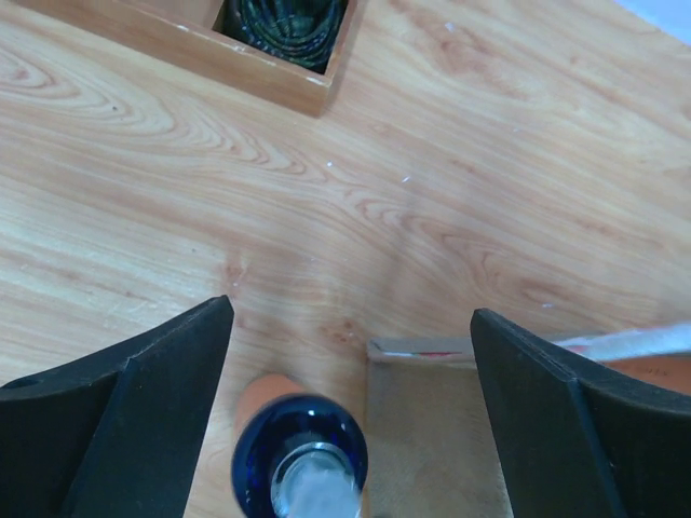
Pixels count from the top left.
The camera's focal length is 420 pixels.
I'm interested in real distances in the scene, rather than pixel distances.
1. How far is point 446,38 from point 122,181?
30.5 cm
2. What depth does the camera see point 61,249 at?
27.7 cm
3. If I'm looking through this camera, how far away is point 607,404?
7.0 cm
4. Point 446,38 vs point 122,181, which is nearer the lens?
point 122,181
5. What's the distance to point 624,19 from the camera position?
45.0 cm
6. depth of point 561,386
8.4 cm
7. Work out how far point 193,40 is from the camera's viewpoint.
28.3 cm
8. how far point 193,40 from point 607,404
31.4 cm
